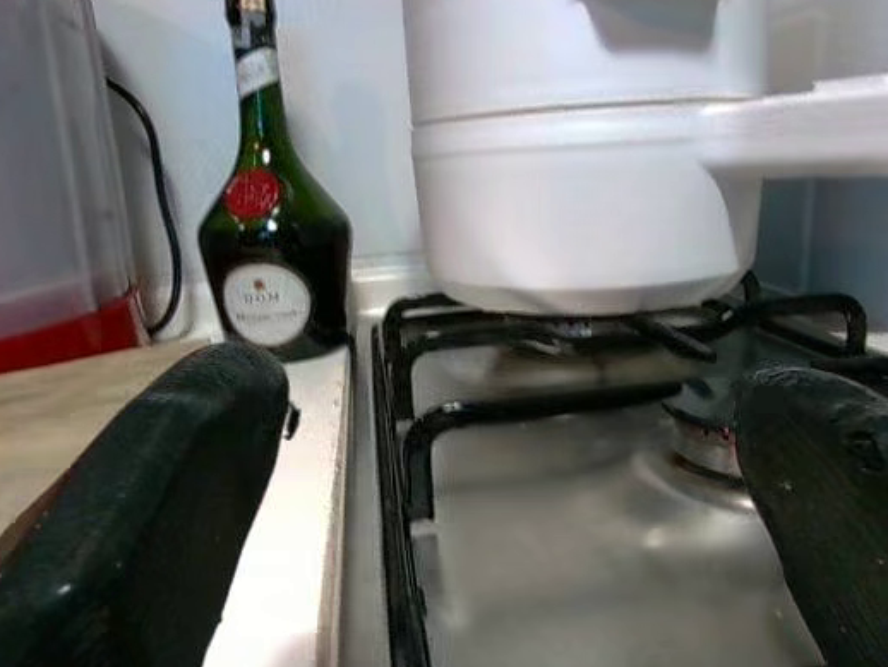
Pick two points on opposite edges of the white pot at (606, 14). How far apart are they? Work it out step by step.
Physical size ≈ 16.7 cm
Edge pixels: (407, 31), (764, 2)
Size in the image = √((764 - 407)² + (31 - 2)²) = 358 px
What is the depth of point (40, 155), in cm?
36.6
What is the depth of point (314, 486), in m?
0.279
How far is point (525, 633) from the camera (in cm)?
16.7
